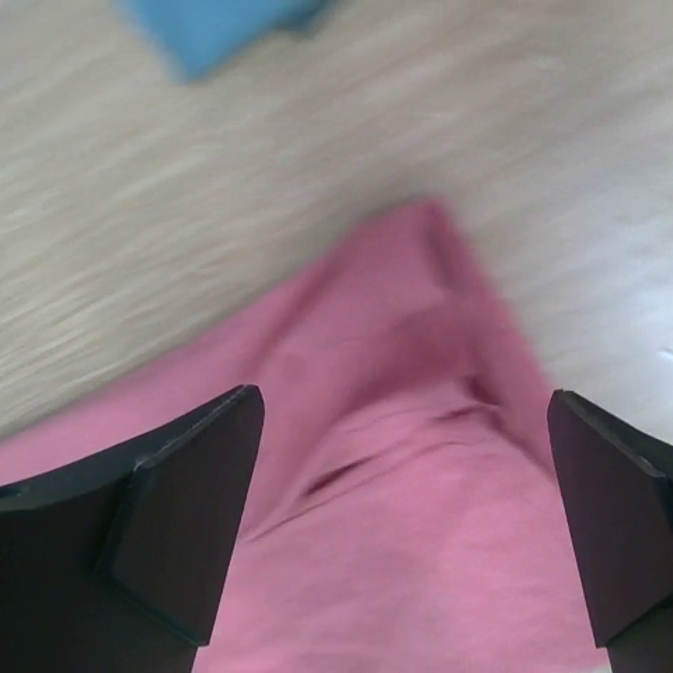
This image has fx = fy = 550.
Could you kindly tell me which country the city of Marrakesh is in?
Morocco.
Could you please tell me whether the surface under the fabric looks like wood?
Yes, it does.
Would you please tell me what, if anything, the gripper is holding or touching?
The gripper's jaws are open with nothing clearly held between them, though they are over the pink cloth and I can't tell whether they touch it.
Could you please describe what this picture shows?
A slightly blurry view from above shows two dark gripper jaws over a creased pink cloth on a pale wood-like surface, with part of a blue item at the top edge.
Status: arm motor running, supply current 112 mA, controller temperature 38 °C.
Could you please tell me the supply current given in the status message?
The supply current is 112 mA.
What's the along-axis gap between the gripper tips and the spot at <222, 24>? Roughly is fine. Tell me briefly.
Close to 16 cm.
